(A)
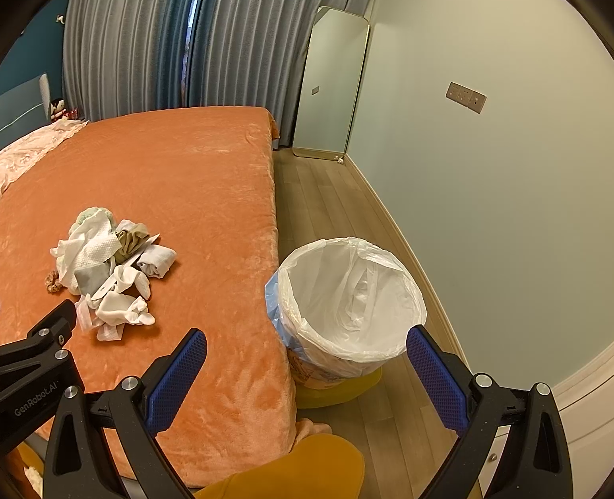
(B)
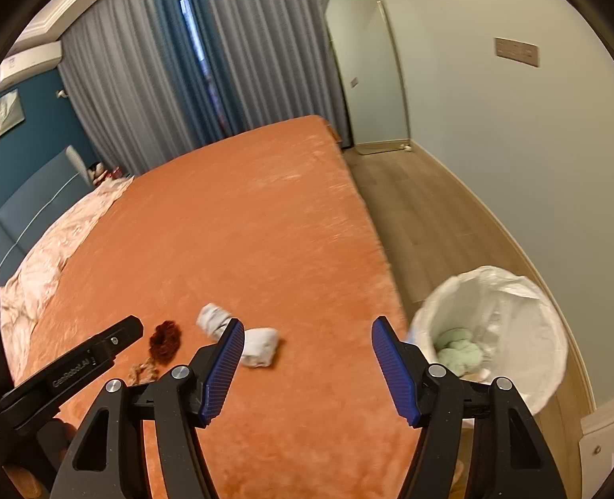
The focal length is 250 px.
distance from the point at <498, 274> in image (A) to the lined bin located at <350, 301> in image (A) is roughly 64.9 cm
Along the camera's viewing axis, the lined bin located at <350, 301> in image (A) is 55.4 cm out.
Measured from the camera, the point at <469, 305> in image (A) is 86.0 cm away.
